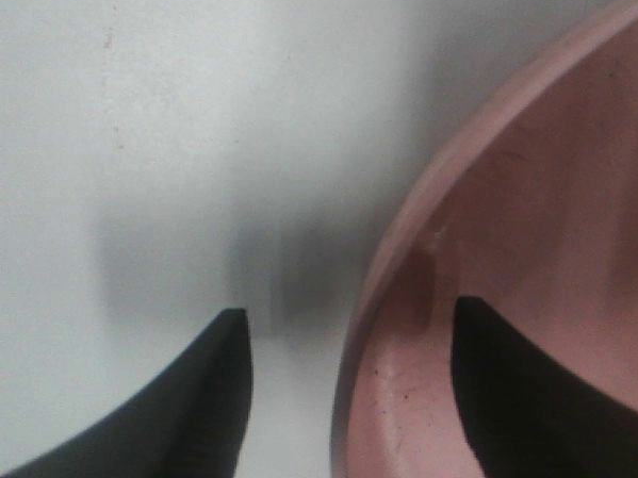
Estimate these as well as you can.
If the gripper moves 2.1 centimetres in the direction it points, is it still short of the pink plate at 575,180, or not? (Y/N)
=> N
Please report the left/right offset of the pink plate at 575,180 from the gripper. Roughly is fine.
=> Estimate: 5 centimetres right.
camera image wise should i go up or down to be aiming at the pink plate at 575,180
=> Needs to go up.
